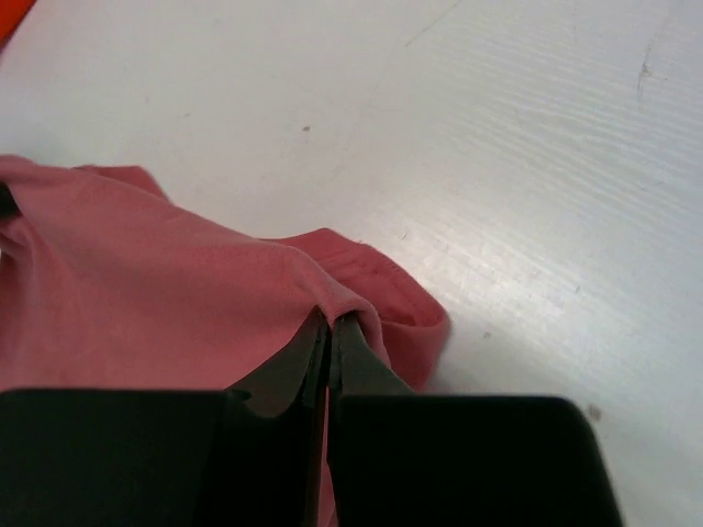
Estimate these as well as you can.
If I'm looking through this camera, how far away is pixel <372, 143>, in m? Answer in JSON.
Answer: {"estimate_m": 0.24}
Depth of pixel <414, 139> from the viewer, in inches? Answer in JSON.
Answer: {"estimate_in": 9}
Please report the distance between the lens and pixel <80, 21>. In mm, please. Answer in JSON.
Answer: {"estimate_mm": 324}
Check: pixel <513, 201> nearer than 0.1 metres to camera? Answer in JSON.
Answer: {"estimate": false}
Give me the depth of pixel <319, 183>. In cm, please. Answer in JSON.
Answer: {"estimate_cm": 24}
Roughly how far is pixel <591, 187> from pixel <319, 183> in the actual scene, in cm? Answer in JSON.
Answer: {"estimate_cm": 14}
